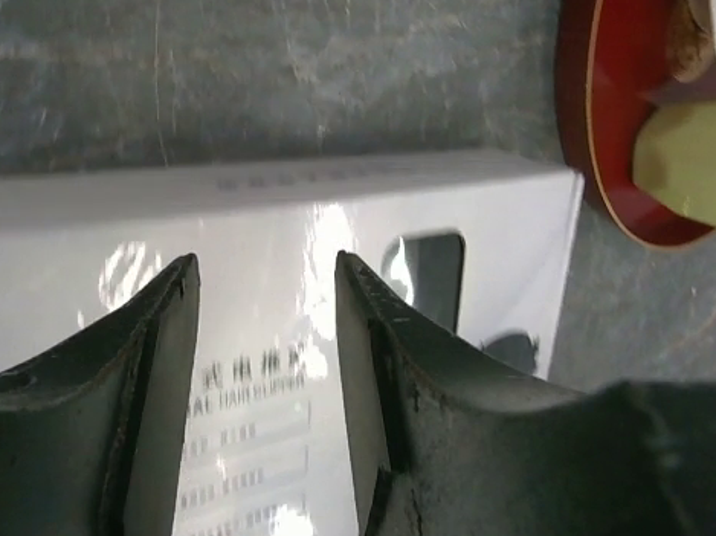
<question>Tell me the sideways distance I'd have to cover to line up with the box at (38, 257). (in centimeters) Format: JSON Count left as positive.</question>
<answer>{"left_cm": 6}</answer>
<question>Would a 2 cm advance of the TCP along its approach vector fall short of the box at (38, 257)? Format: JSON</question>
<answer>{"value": false}</answer>
